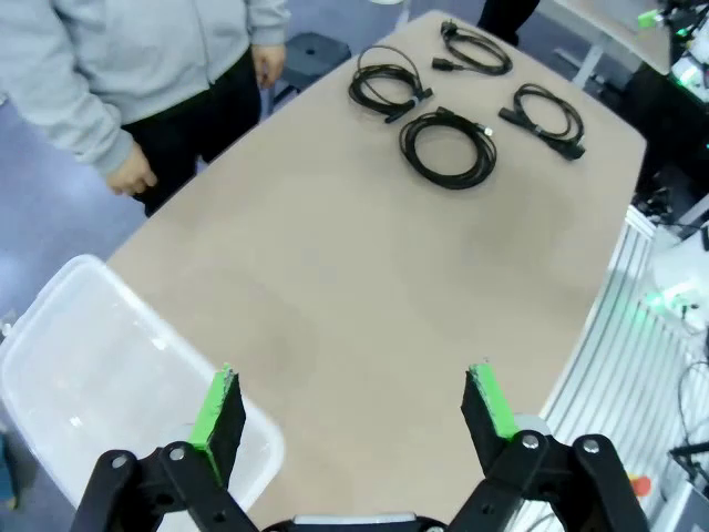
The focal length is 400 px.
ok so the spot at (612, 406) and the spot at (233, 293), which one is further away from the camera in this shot The spot at (612, 406).
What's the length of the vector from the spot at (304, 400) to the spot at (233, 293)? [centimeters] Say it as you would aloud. Seventeen centimetres.
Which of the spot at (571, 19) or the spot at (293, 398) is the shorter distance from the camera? The spot at (293, 398).
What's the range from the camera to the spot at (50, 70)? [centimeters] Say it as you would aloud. Thirty-nine centimetres.
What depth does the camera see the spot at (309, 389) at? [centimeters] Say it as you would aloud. Forty-six centimetres.
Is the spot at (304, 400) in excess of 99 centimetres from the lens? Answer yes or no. No.
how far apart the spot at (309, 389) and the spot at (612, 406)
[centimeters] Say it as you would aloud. Fifty-seven centimetres.
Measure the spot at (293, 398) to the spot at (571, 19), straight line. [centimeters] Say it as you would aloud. Three hundred thirty-one centimetres.
